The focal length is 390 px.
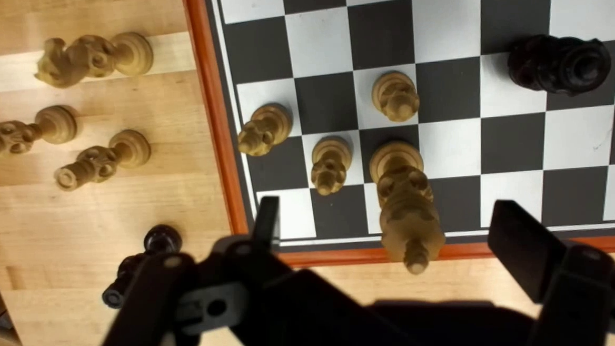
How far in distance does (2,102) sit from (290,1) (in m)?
0.252

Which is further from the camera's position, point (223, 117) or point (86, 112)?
point (86, 112)

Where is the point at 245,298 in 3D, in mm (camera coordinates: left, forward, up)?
(18, 111, -36)

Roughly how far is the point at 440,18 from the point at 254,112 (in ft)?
0.434

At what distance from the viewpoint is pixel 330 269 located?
0.321 metres

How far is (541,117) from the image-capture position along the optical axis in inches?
9.60

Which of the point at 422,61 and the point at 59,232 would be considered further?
the point at 59,232

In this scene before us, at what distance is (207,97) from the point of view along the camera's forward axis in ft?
0.912

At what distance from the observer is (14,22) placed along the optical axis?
0.963ft

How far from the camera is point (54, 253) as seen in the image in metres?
0.361

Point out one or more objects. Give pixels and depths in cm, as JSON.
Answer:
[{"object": "chessboard", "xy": [210, 100], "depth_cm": 27.9}]

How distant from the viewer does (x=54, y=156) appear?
328 millimetres

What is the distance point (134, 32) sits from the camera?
0.918 ft

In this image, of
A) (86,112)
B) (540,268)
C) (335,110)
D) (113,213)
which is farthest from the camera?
(113,213)

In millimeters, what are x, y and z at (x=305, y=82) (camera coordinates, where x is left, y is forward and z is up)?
(2, 259, 60)

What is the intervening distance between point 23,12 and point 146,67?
0.101 meters

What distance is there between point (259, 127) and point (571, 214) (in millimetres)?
219

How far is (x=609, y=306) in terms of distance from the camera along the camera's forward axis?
8.5 centimetres
